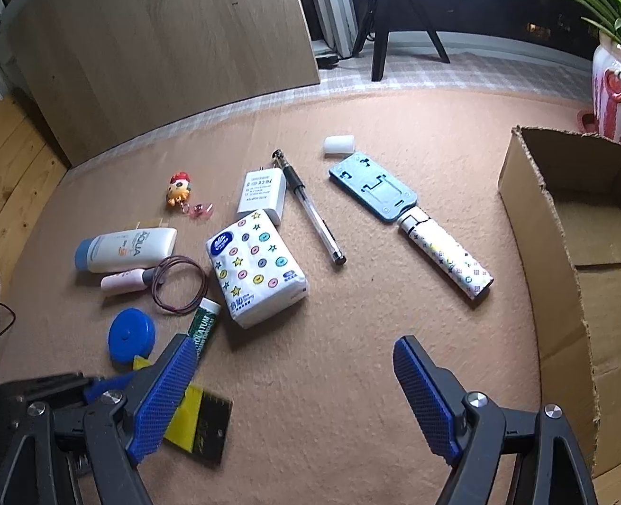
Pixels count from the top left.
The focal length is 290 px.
Query: What's the length of the vector from point (181,201) to point (189,215) (inches)? Answer in JSON.
Result: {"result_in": 0.9}
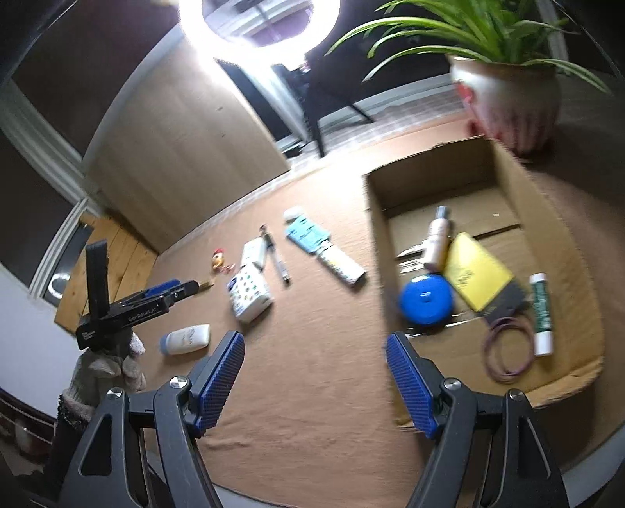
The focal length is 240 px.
Query: What's the length of the vector from point (305,328) to point (353,167) (inches)? Answer in JSON.
Result: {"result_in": 11.0}
